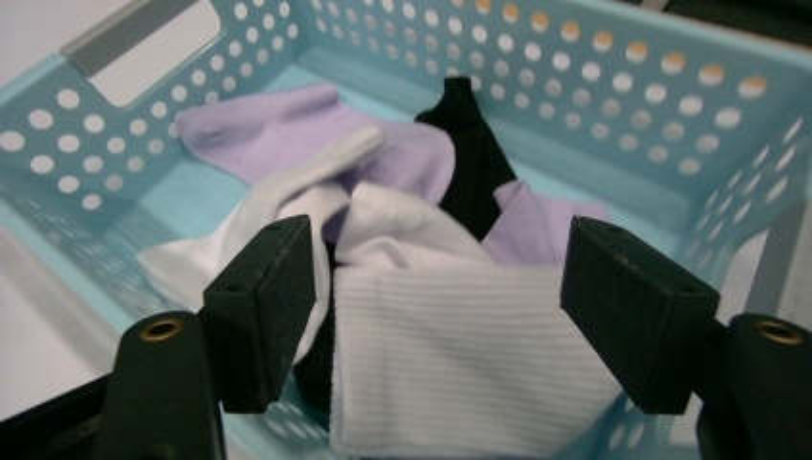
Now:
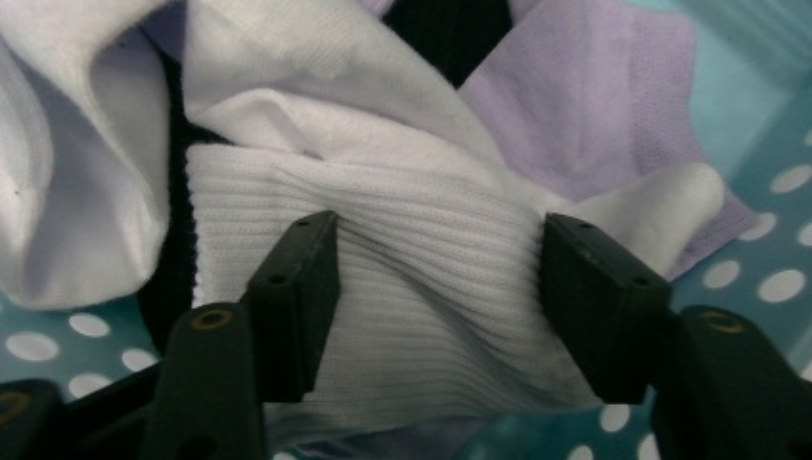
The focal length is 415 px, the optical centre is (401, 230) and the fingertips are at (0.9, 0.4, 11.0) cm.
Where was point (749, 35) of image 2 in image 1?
[644, 209]
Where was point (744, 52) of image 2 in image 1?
[644, 217]
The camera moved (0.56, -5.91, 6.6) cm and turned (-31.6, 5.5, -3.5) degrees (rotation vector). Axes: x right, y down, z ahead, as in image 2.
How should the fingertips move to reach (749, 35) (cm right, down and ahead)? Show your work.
Same point in image 1: (644, 209)
Lens distortion: small
With the camera's turn undone = (644, 209) rotated by (31.6, -5.5, 3.5) degrees = (641, -28)
Shift in x = 641 - 749 = -108 px
Pixels from centre = 641 - 401 = 240 px
Depth = (focal length * move right - pixels from centre * move ahead) / shift = (415 * 0.56 - 240 * 6.6) / (-108) = (232.4 - 1584) / (-108) = -1351.6 / (-108) = 12.5 cm
Right of the camera = (x - centre x) * depth / focal length = (749 - 401) * 12.5 / 415 = 10.5 cm
Down from the camera = (y - centre y) * depth / focal length = (35 - 230) * 12.5 / 415 = -5.9 cm
From the fingertips = (right, down, depth) - fingertips = (10.5, -5.9, 12.5) - (0.9, 0.4, 11.0) = (9.6, -6.3, 1.5) cm
Between the fingers? no
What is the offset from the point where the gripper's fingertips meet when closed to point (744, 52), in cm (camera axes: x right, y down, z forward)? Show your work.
Same point in image 1: (644, 217)
Lens distortion: small
With the camera's turn undone = (644, 217) rotated by (31.6, -5.5, 3.5) degrees = (638, -18)
Shift in x = 638 - 744 = -106 px
Pixels from centre = 638 - 401 = 237 px
Depth = (focal length * move right - pixels from centre * move ahead) / shift = (415 * 0.56 - 237 * 6.6) / (-106) = (232.4 - 1564.2) / (-106) = -1331.8 / (-106) = 12.6 cm
Right of the camera: about 10.6 cm
Down from the camera: about -5.4 cm
From the fingertips = (right, down, depth) - fingertips = (10.6, -5.4, 12.6) - (0.9, 0.4, 11.0) = (9.7, -5.8, 1.6) cm
Between the fingers? no
